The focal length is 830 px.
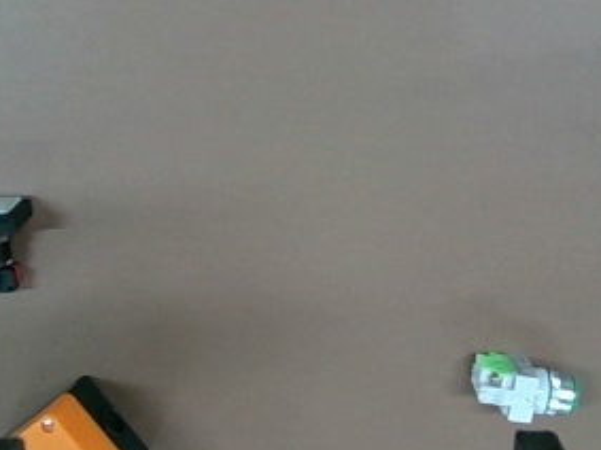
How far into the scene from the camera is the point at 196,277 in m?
0.547

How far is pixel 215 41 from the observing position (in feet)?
1.679

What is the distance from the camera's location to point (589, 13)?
49.1cm

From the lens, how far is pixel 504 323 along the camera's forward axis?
0.538 m

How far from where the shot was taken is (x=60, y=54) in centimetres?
52.2

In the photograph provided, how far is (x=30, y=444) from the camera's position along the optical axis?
50.9 centimetres

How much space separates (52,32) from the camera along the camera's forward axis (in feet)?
1.703

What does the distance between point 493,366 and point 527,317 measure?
42mm

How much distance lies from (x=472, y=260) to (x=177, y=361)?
20.6 cm

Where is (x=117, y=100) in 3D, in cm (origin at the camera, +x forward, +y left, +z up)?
(52.5, 11.7, 8.0)

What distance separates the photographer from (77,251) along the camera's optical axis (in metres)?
0.550

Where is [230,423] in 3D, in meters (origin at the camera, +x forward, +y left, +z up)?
(0.567, 0.046, -0.132)

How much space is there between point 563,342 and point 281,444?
199 millimetres

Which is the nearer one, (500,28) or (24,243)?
(500,28)

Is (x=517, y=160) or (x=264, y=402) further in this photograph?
(x=264, y=402)

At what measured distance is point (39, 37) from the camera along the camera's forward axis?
1.707 feet

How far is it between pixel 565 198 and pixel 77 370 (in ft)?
1.118

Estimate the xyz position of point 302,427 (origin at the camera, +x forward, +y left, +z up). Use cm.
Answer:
(56.4, -0.2, -13.4)

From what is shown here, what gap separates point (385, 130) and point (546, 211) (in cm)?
11.5

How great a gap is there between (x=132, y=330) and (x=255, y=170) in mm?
136

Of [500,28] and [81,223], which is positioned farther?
[81,223]
